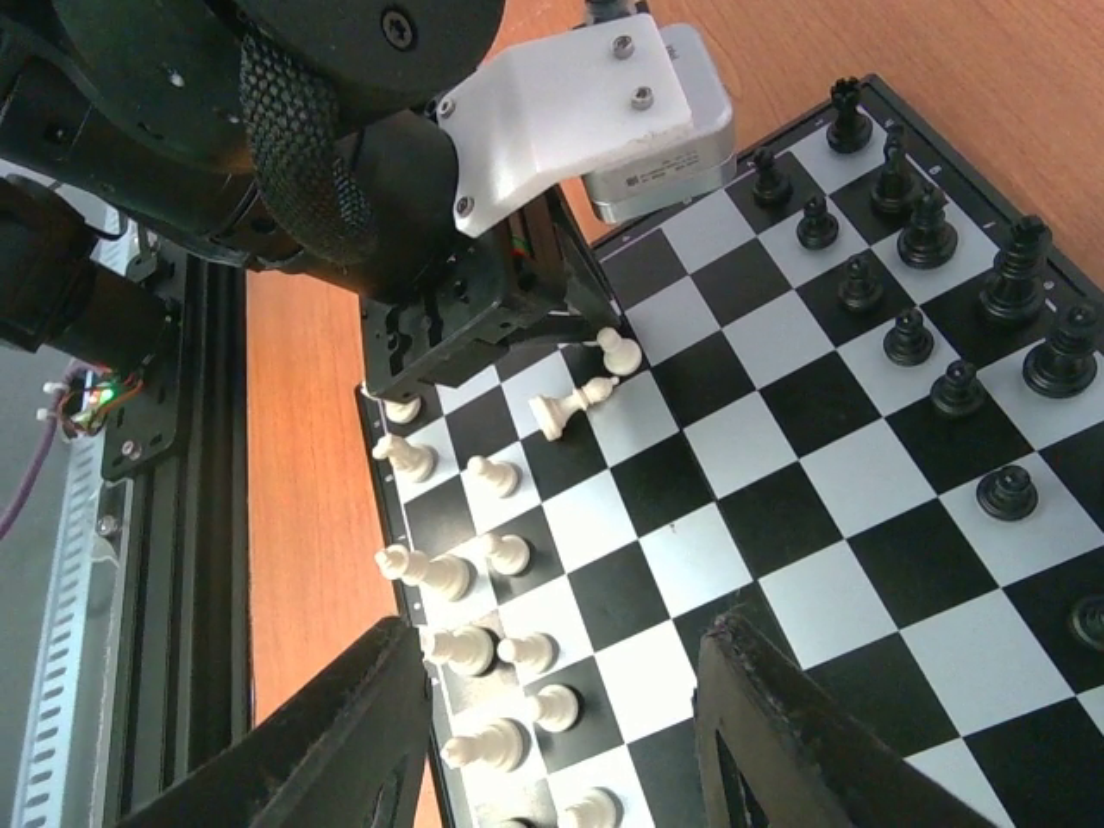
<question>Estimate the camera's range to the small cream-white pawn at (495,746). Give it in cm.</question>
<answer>The small cream-white pawn at (495,746) sits about 23.6 centimetres away.</answer>
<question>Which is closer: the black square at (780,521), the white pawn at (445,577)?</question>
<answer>The black square is closest.</answer>
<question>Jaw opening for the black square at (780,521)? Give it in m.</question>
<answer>roughly 0.032 metres</answer>
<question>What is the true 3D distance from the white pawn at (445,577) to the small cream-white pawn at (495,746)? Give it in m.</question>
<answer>They're about 0.066 metres apart.</answer>
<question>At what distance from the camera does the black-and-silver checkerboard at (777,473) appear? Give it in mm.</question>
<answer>Maybe 241 millimetres.</answer>
